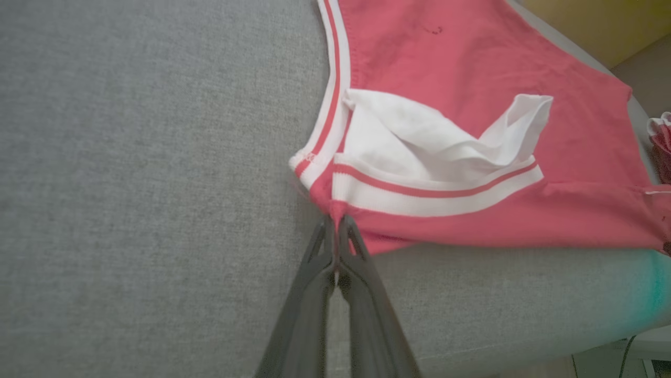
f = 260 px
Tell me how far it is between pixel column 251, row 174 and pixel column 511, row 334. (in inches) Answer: 7.9 in
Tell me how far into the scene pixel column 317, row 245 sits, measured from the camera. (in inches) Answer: 3.3 in
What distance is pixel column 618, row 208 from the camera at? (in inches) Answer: 8.9 in
